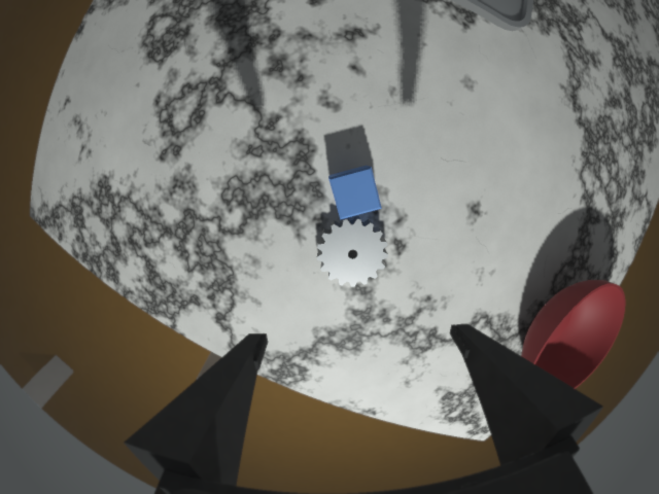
The depth of the bowl at 577,331 is 232 mm.
The estimated depth of the spot at pixel 394,23 from the camera is 155 mm.
The cube at 354,191 appears at a camera distance of 171 mm.
From where the picture was taken, the gear at 354,260 is about 202 mm away.
The spot at pixel 107,413 sits 1599 mm from the camera.
Along the camera's viewing axis, the spot at pixel 418,400 is 270 mm out.
The spot at pixel 45,136 is at a depth of 173 mm.
